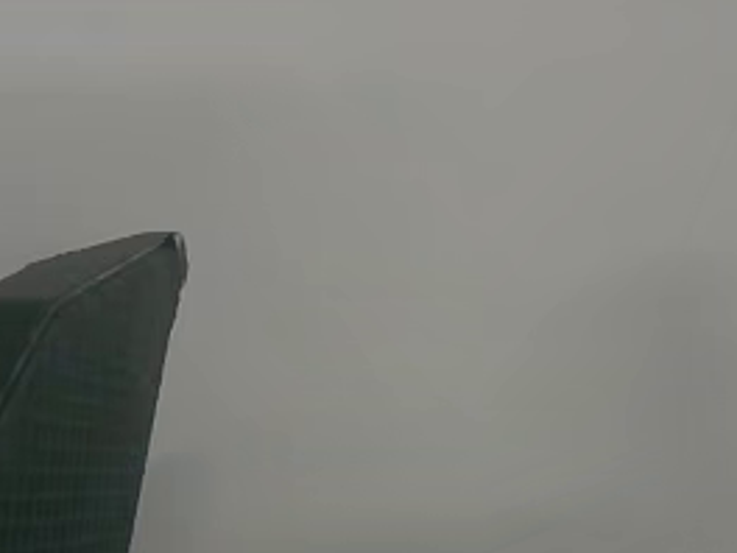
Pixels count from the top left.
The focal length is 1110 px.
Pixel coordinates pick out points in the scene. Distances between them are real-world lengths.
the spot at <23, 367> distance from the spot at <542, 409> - 5.4 cm
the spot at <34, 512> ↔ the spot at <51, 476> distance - 0.3 cm
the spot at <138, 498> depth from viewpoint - 8.8 cm
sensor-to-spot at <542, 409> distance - 10.8 cm
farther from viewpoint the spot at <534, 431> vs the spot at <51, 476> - the spot at <534, 431>
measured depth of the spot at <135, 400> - 8.9 cm
